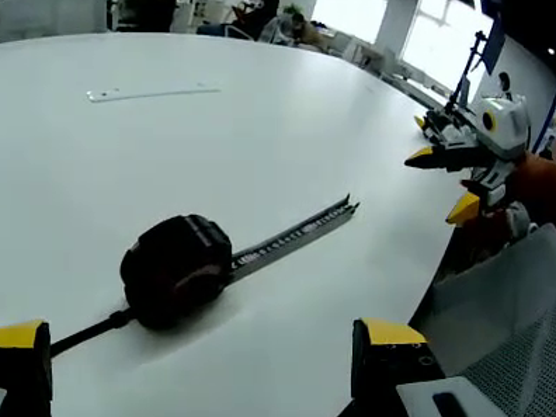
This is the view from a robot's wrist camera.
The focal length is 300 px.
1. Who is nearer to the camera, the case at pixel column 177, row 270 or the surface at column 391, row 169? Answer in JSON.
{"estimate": "case at pixel column 177, row 270"}
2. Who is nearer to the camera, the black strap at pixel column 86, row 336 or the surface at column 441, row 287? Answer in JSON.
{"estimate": "black strap at pixel column 86, row 336"}
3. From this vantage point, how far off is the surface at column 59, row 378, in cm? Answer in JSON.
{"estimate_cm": 14.7}
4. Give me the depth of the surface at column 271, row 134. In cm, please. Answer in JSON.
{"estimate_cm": 53.4}
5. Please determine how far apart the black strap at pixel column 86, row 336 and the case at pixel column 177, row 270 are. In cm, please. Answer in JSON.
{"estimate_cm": 10.0}
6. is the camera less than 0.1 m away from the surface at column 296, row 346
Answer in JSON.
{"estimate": false}
